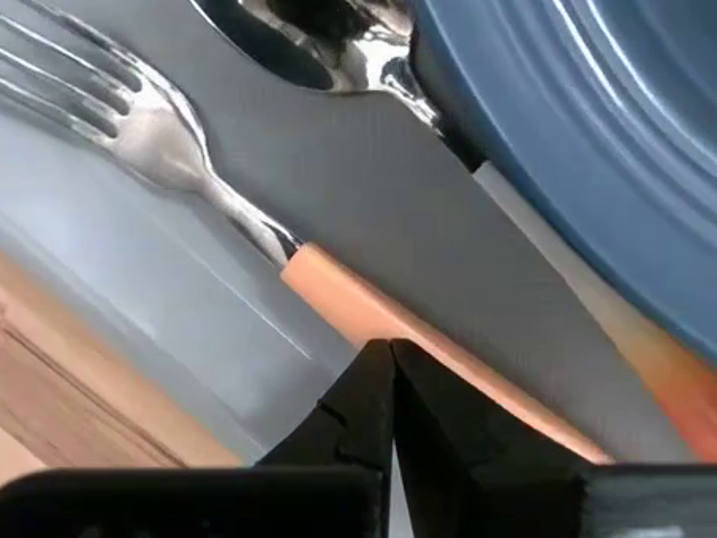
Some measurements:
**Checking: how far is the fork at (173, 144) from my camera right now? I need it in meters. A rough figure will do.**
Roughly 0.12 m.

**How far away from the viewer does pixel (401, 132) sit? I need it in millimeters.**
Looks like 105 mm.

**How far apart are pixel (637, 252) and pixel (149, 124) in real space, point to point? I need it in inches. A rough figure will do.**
Around 4 in.

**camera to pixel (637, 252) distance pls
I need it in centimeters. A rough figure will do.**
About 8 cm.

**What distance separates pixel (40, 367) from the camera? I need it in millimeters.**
The depth is 152 mm.

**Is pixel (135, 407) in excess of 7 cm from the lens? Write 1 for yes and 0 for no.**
1

